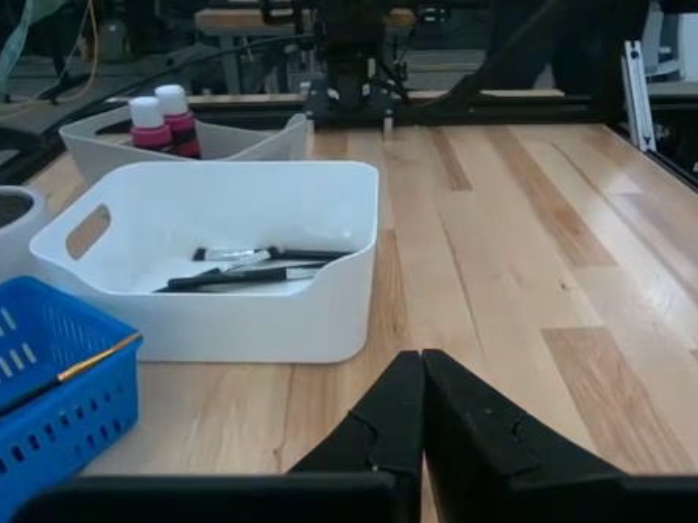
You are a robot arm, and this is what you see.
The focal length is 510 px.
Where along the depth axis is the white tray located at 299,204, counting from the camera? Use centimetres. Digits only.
39.1
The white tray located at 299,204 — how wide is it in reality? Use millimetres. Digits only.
178
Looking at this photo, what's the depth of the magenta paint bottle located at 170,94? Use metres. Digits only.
0.473
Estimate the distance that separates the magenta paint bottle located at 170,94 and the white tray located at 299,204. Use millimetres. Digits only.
197
